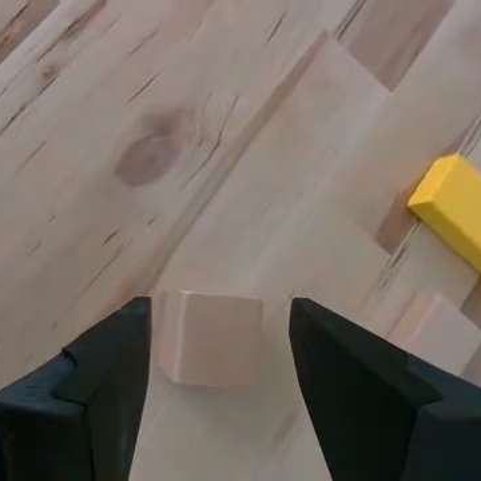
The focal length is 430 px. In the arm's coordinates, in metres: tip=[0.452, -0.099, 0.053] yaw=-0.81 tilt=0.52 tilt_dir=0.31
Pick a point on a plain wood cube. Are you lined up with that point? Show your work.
Plain wood cube: at (211, 338)
Going straight down, the gripper lands at: (192, 314)
Offset right in the picture ≈ 0.007 m
Offset up in the picture ≈ -0.008 m
Picture right, in the arm's axes = (cos(yaw), sin(yaw)) = (cos(-0.81), sin(-0.81)) = (0.689, -0.724)
Picture up, in the arm's axes = (-sin(yaw), cos(yaw)) = (0.724, 0.689)
Move = offset right × picture right + offset up × picture up = 0.007 × (0.689, -0.724) + (-0.008) × (0.724, 0.689) = (-0.001, -0.011) m
Goal = tip + move = (0.452, -0.099) + (-0.001, -0.011) = (0.451, -0.110) m
Length of the move = √((-0.001)² + (-0.011)²) = 0.011 m
Lined up (within 0.02 m)? 0.011 < 0.02, so yes
